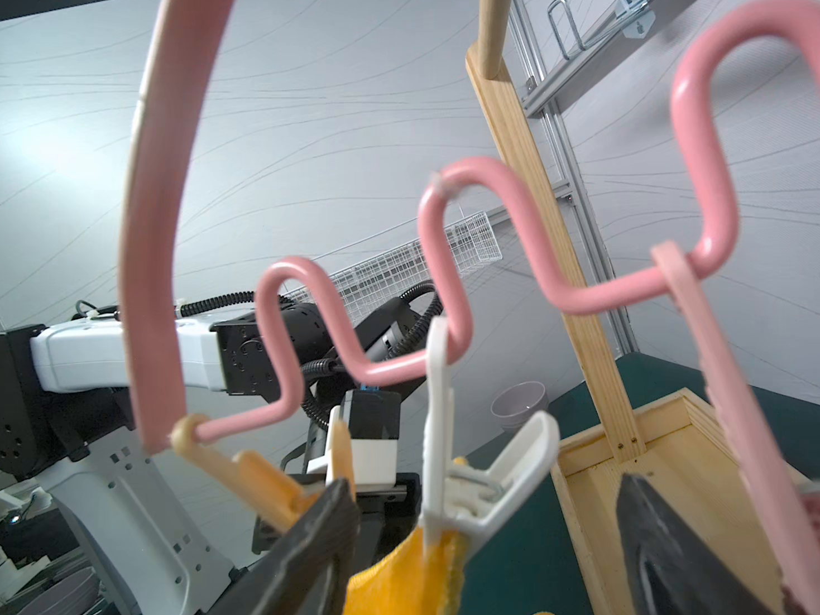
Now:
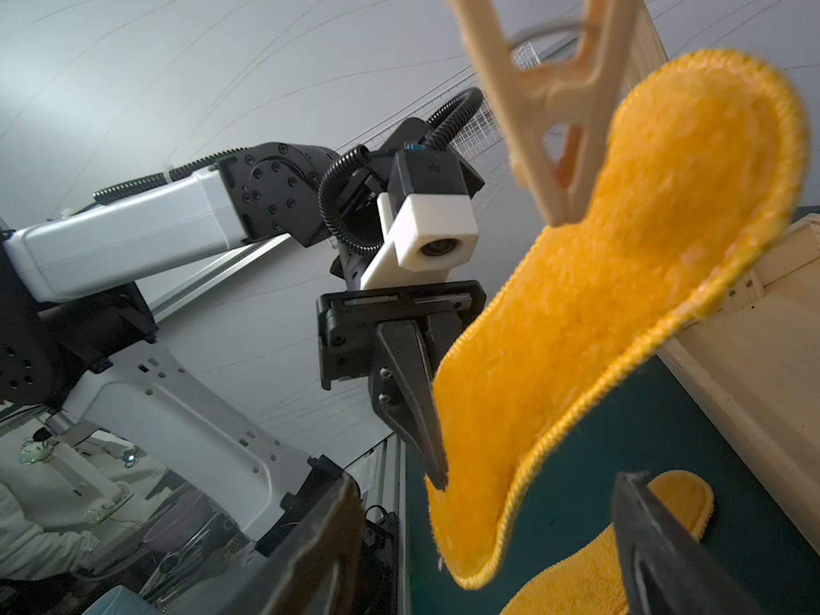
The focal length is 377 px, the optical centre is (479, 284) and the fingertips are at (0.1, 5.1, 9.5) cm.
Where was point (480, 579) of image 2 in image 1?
out of view
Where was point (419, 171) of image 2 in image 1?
[360, 413]
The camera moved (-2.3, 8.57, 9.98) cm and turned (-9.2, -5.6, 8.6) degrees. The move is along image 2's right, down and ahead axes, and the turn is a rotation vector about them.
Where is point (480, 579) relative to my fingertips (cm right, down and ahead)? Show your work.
In image 1: out of view, so can't triangulate
Depth by eye ≈ 13.1 cm
Right of the camera ≈ 0.0 cm
Down from the camera ≈ 9.6 cm
Offset = (right, down, depth) − fingertips = (0.0, 9.6, 13.1) − (0.1, 5.1, 9.5) = (-0.1, 4.5, 3.6) cm
Between the fingers? no
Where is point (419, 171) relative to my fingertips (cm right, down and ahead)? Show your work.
In image 1: (360, 413)
Lens distortion: small, but non-square pixels can throw off triangulation
Depth by eye ≈ 17.5 cm
Right of the camera ≈ -2.8 cm
Down from the camera ≈ -4.9 cm
Offset = (right, down, depth) − fingertips = (-2.8, -4.9, 17.5) − (0.1, 5.1, 9.5) = (-2.9, -10.0, 8.0) cm
Between the fingers? no
